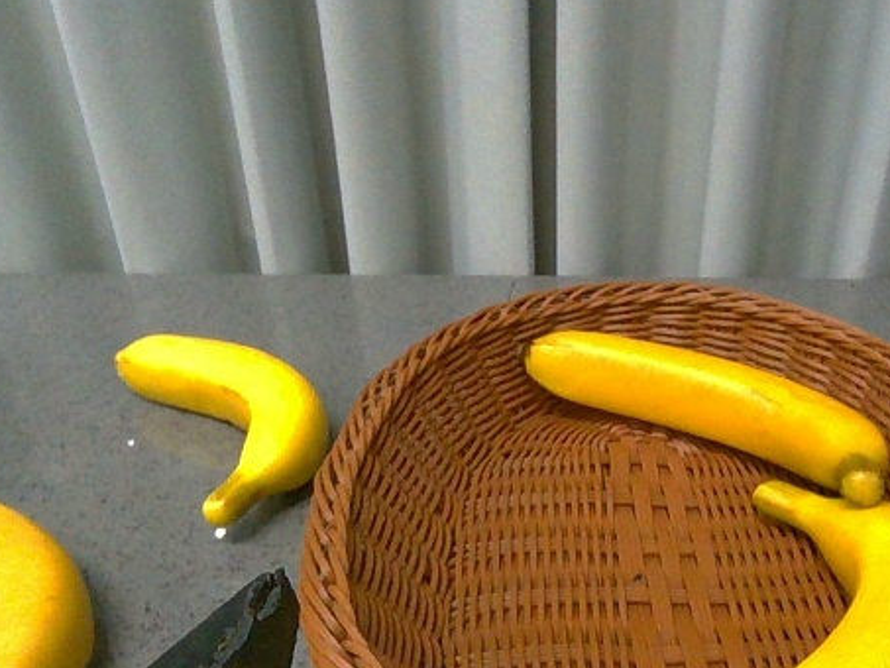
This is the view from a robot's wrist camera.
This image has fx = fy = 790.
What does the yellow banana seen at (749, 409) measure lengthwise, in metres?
0.181 m
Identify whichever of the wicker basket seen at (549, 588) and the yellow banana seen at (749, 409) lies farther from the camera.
the yellow banana
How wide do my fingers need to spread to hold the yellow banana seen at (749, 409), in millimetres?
39 mm
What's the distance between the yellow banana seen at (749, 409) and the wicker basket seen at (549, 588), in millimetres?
132 mm
